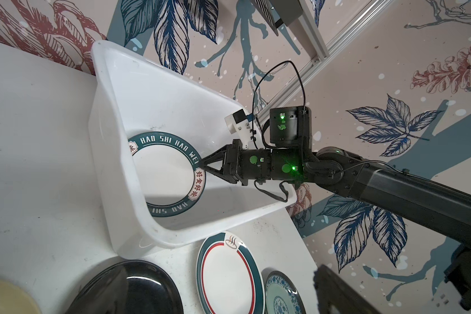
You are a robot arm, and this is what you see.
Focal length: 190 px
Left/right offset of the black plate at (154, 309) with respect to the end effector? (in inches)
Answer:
3.6in to the left
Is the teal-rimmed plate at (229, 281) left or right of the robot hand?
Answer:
right
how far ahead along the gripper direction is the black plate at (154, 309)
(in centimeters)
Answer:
9.8cm
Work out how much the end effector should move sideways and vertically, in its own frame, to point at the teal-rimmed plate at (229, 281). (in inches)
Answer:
0.9in to the right; 11.1in down
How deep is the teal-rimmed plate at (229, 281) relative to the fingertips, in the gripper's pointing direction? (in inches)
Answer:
7.4in
